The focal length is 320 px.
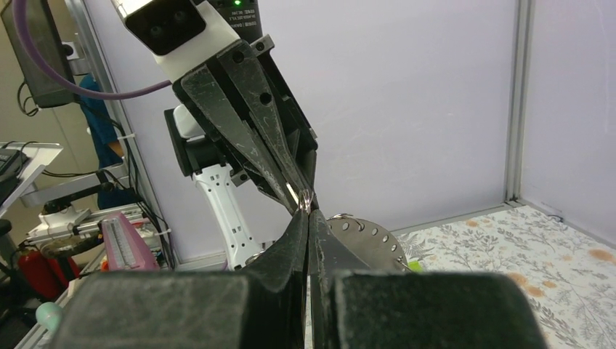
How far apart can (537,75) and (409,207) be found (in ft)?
1.566

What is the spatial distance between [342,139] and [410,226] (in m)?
0.322

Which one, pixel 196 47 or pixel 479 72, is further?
pixel 479 72

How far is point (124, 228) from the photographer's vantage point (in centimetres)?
75.4

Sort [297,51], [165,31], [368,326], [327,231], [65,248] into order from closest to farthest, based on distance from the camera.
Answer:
[368,326]
[327,231]
[165,31]
[297,51]
[65,248]

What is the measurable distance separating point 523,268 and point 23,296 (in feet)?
9.405

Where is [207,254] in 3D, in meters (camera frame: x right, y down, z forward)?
(-0.295, 0.218, 0.893)

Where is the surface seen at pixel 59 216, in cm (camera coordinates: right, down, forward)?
(-97.3, 14.8, 120.3)

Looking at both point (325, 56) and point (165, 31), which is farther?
point (325, 56)

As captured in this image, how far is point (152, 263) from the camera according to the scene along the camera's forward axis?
824 mm

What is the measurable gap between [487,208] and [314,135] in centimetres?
88.1

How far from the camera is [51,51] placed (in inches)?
22.76

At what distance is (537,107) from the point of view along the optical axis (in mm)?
825

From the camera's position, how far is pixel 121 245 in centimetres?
75.8

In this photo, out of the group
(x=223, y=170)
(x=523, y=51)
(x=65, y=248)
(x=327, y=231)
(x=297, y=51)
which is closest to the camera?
(x=327, y=231)

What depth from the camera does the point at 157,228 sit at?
0.829m

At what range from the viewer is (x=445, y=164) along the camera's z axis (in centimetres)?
91.3

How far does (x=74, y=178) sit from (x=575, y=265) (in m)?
1.100

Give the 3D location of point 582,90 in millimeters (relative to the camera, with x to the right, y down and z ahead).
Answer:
(609, -197, 698)

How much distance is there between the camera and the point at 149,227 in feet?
3.191

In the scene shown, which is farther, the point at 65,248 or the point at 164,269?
the point at 65,248

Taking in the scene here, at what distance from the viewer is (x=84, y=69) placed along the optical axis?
668 millimetres

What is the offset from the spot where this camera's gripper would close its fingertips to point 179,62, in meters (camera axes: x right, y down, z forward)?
(-0.086, -0.094, 0.056)

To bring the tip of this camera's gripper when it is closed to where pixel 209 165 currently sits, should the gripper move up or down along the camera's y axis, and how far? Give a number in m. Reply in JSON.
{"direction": "up", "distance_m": 0.041}

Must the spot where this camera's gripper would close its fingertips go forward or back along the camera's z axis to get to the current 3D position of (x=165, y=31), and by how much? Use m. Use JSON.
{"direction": "forward", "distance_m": 0.045}

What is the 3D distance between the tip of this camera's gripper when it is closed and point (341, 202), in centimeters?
76.2

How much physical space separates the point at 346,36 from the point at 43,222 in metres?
1.313
